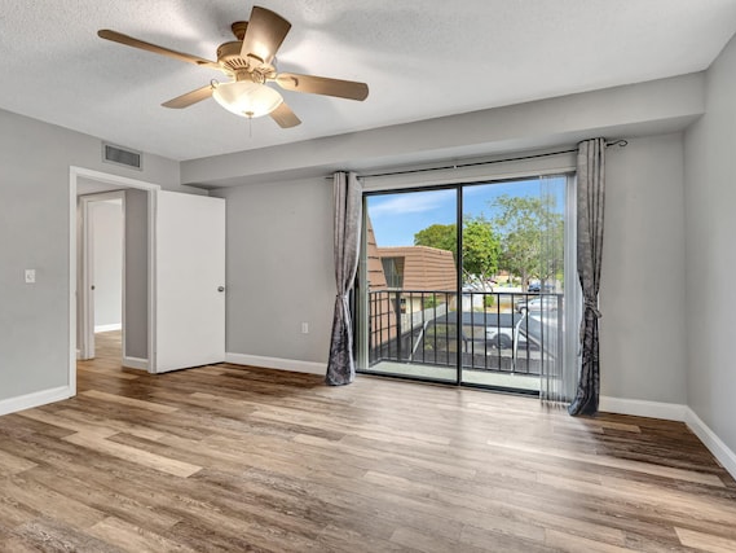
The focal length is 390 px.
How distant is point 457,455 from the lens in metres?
2.36

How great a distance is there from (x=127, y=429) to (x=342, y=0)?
9.81 ft

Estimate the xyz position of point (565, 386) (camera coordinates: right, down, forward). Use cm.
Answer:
(161, 89, 314)

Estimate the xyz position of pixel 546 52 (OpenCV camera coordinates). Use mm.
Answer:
(1045, -1307, 2261)

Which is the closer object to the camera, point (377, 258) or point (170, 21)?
point (170, 21)

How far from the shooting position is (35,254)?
3.35 metres

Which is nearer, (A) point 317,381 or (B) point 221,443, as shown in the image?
(B) point 221,443

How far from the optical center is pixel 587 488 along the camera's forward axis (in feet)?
6.47

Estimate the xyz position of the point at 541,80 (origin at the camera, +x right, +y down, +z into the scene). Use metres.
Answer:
(1.17, -1.31, 2.60)

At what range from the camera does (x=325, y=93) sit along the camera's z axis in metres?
2.22

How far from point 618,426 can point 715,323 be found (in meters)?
0.95

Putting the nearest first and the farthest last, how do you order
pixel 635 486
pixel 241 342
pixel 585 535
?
pixel 585 535
pixel 635 486
pixel 241 342

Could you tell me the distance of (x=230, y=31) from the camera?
6.84ft

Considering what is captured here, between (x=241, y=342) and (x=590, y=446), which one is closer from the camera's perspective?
(x=590, y=446)

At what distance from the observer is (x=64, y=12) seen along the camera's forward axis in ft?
6.39

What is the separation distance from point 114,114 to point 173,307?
6.65 ft

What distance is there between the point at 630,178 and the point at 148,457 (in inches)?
151

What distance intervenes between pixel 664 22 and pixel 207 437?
359 centimetres

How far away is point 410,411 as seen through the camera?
10.2 ft

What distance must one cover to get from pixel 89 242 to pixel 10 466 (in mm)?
3608

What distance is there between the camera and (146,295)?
451cm

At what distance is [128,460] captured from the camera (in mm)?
2326

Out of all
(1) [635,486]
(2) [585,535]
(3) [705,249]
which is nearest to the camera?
(2) [585,535]
